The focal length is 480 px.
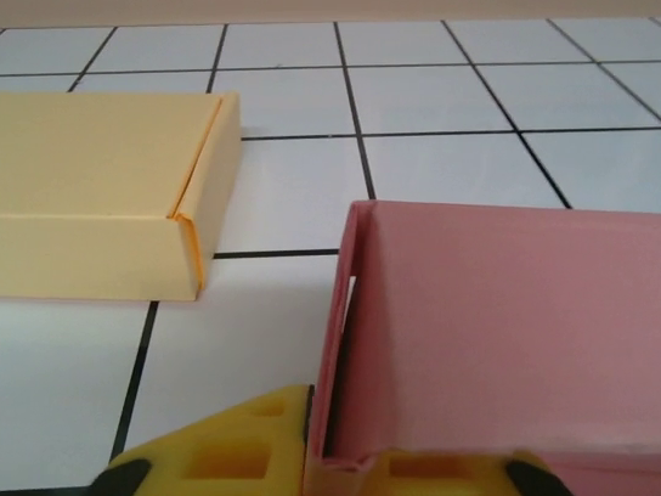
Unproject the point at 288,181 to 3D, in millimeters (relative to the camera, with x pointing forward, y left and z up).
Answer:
(260, 23, 36)

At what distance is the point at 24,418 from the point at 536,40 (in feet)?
1.446

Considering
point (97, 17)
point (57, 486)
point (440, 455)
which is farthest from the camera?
point (97, 17)

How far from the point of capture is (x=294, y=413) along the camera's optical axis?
0.256 feet

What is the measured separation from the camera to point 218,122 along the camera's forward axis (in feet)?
0.733

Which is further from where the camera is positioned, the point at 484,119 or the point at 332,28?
the point at 332,28

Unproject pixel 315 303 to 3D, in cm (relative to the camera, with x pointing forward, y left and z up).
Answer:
(20.0, 0.6, -2.3)

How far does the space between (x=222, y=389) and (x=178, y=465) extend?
0.111 meters

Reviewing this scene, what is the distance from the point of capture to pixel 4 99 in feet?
0.780

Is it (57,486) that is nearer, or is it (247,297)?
(57,486)

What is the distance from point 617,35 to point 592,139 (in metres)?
0.193

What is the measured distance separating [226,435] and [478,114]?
0.292 metres

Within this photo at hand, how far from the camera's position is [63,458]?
6.02 inches

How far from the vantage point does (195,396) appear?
169mm

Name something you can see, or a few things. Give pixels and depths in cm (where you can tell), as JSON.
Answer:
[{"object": "pink paper box", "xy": [529, 328]}, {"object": "yellow box", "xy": [67, 195], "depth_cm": 18.2}]

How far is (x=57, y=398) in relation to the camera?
0.168 m

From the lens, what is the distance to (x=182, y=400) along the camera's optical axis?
168mm

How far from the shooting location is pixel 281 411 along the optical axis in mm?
80
